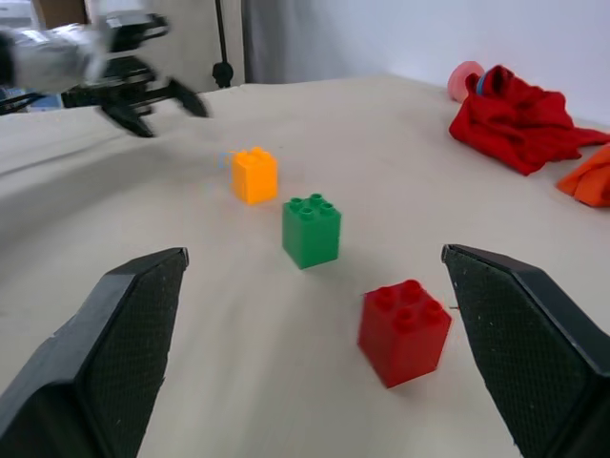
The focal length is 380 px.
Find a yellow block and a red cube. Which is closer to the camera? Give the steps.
Yellow block: at (254, 167), depth: about 33.0 cm
Red cube: at (405, 324), depth: about 16.8 cm
Comparison: 16.8 < 33.0
Closer to the camera: red cube
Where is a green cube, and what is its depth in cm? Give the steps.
Location: (310, 219)
Opposite edges: (311, 196), (311, 266)
Apparent size = 266 - 196 = 70 px
Actual size: about 5.0 cm
Depth = focal length * actual size / apparent size = 380 * 5.0 / 70 = 27.1 cm
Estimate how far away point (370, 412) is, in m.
0.17
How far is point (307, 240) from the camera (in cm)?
25.6
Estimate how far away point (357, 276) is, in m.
0.26
